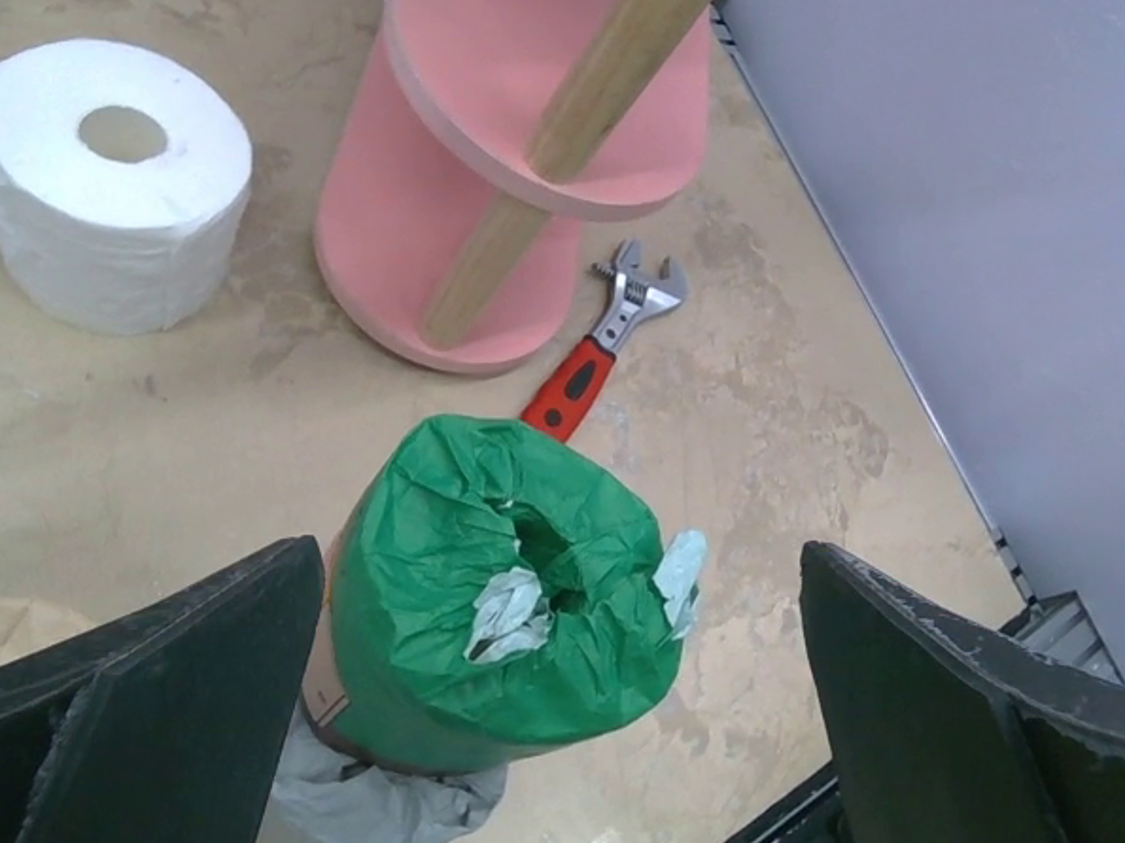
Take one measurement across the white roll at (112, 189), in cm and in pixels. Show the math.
True size ~ 14.5 cm
Edges: (112, 42), (112, 333)
Apparent size = 333 - 42 = 291 px
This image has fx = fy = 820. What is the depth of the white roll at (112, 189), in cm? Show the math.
Distance = focal length * true size / apparent size = 820 * 14.5 / 291 = 40.9 cm
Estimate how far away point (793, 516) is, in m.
0.642
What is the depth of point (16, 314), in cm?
42.4
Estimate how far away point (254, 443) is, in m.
0.459
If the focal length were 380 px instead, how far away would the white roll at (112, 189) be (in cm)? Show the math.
Distance = focal length * true size / apparent size = 380 * 14.5 / 291 = 18.9 cm
